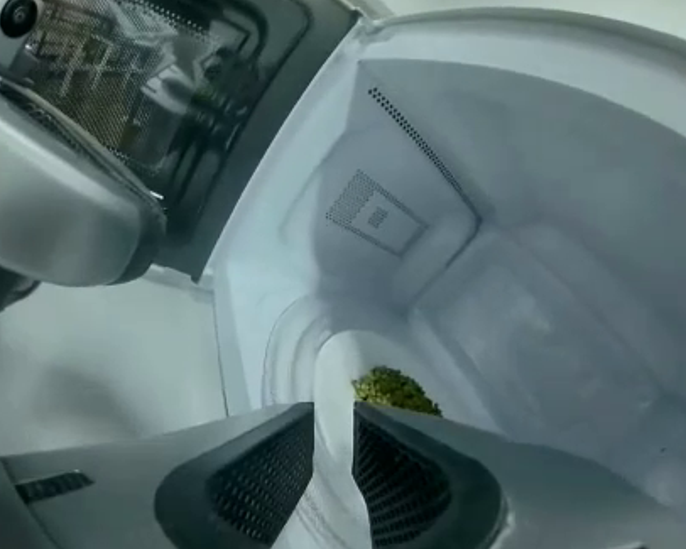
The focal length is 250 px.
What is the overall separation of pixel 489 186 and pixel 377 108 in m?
0.121

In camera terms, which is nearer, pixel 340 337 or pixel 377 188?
pixel 340 337

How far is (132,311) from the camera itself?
0.155 m

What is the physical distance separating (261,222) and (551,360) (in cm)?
31.0

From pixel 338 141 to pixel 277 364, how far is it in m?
0.155

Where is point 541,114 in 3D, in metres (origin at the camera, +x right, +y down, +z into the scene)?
(0.068, -0.054, 0.068)

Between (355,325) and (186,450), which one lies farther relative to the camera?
(355,325)

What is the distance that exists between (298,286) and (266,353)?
3.72 inches

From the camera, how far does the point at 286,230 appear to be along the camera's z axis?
206mm

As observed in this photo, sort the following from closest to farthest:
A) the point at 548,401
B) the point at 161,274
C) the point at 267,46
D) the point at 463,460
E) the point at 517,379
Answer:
the point at 463,460 → the point at 267,46 → the point at 161,274 → the point at 548,401 → the point at 517,379

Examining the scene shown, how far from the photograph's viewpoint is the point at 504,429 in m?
0.235

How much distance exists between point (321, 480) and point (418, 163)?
9.37 inches

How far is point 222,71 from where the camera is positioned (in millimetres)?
131

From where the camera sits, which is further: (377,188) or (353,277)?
(353,277)

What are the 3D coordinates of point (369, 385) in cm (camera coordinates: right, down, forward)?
(1.8, 7.4, 16.3)

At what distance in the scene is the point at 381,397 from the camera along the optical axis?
158 millimetres

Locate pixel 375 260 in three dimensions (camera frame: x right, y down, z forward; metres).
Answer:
(0.039, -0.016, 0.301)

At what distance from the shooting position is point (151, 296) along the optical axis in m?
0.175

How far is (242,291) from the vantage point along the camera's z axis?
18.1 centimetres

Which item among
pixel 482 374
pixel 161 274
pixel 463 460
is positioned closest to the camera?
pixel 463 460

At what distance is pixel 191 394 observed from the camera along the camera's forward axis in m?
0.143

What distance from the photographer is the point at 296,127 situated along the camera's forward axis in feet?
0.513

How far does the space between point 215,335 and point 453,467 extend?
191mm
